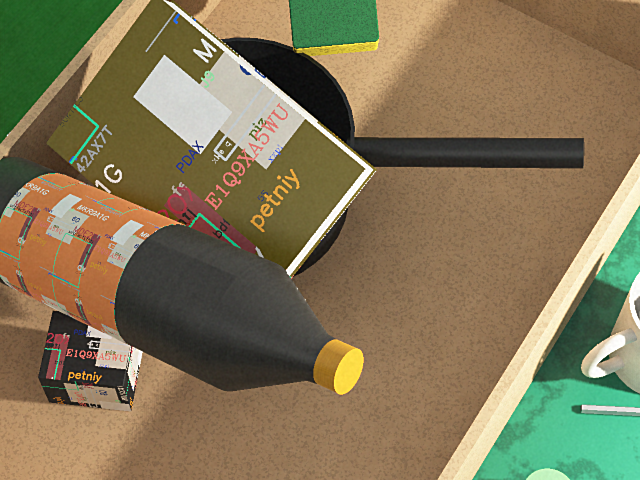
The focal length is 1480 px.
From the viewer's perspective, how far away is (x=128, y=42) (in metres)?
1.03

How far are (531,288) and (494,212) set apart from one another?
0.07 metres

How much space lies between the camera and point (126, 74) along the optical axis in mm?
1034

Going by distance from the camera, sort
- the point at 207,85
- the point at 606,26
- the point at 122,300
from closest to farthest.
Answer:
the point at 122,300 < the point at 207,85 < the point at 606,26

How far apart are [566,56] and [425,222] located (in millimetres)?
200

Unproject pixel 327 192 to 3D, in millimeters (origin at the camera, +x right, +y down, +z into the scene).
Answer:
(5, -32, 998)

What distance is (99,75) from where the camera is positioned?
3.411 ft

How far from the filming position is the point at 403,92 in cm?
122.5

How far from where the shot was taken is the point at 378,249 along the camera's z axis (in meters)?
1.16

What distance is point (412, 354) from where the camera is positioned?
3.667ft

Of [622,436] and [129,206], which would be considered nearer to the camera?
[129,206]

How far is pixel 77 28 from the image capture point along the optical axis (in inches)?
72.86

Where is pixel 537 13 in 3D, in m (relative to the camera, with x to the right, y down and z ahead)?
(0.183, -0.191, 1.251)

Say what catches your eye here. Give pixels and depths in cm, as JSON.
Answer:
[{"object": "box", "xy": [87, 366], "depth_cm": 105.8}, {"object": "book", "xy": [209, 141], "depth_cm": 101.9}]

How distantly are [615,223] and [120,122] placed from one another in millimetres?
361

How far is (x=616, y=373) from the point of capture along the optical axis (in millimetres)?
1114

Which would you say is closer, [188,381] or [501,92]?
[188,381]

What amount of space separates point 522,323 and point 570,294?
10.0 centimetres
